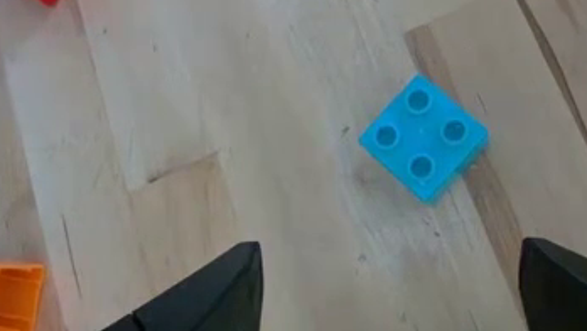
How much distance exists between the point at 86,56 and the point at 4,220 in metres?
0.084

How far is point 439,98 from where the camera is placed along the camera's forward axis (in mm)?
181

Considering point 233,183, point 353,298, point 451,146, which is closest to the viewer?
point 451,146

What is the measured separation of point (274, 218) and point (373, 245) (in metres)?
0.041

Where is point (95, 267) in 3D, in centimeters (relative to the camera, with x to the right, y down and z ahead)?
(-8.4, 4.4, 24.3)

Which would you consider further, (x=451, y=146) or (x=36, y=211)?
(x=36, y=211)

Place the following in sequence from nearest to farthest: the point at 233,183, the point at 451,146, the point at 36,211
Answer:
the point at 451,146, the point at 233,183, the point at 36,211

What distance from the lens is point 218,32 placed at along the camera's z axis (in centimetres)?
24.1

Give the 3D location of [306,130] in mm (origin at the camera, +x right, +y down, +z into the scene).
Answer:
(6, -14, 219)

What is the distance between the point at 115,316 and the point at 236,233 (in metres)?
0.064

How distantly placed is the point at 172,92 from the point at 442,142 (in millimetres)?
123

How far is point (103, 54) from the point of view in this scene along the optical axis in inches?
10.24

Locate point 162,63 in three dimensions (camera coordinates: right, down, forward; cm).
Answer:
(-5.6, -4.4, 24.8)

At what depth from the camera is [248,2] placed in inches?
9.37

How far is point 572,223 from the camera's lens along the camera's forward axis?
179mm

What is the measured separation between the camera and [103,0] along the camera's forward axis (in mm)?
265

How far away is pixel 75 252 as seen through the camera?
248 mm

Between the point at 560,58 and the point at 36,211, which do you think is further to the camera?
the point at 36,211

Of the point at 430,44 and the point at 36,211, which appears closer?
the point at 430,44

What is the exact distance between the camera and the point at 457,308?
0.188m

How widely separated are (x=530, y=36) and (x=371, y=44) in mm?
60

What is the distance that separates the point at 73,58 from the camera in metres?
0.266

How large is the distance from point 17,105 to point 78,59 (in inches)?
1.49
